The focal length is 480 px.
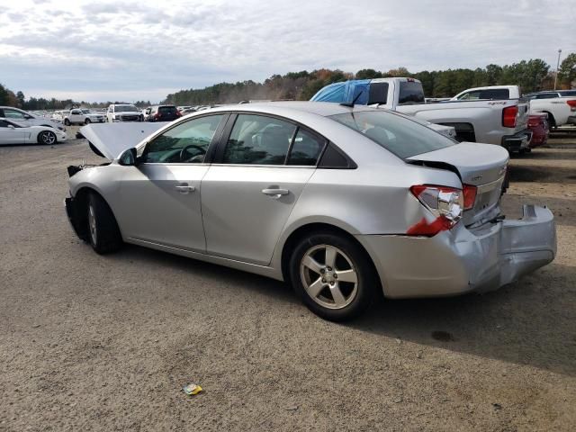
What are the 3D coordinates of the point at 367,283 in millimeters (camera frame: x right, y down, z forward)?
(541, 456, 3232)

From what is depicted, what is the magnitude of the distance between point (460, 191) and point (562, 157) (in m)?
10.9

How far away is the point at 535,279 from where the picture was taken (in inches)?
164

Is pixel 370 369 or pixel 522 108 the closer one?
pixel 370 369

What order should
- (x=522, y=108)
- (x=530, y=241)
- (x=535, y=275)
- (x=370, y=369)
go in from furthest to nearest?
(x=522, y=108) > (x=535, y=275) > (x=530, y=241) > (x=370, y=369)

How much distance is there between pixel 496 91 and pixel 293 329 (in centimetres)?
1245

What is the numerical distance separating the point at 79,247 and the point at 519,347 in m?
4.63

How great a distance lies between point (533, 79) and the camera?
78.3m

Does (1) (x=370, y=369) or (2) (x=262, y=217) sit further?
(2) (x=262, y=217)

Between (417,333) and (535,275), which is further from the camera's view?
(535,275)

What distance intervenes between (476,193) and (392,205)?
621 mm

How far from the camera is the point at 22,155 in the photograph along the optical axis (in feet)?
55.7

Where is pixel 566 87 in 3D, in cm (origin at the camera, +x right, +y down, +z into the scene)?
(3935, -1812, 6719)

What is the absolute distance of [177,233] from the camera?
435cm

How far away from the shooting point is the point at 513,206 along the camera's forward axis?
6.92 metres

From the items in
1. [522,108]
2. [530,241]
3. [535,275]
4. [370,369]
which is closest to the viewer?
[370,369]

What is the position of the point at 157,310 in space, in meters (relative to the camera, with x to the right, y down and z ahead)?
(-1.06, 0.76, 3.83)

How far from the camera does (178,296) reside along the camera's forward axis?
160 inches

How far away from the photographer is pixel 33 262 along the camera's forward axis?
5.05m

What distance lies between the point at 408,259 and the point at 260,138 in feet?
5.15

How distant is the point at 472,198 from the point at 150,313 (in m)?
2.56

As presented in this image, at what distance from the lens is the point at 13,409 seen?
263 cm

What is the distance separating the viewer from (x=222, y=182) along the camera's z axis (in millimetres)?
3885
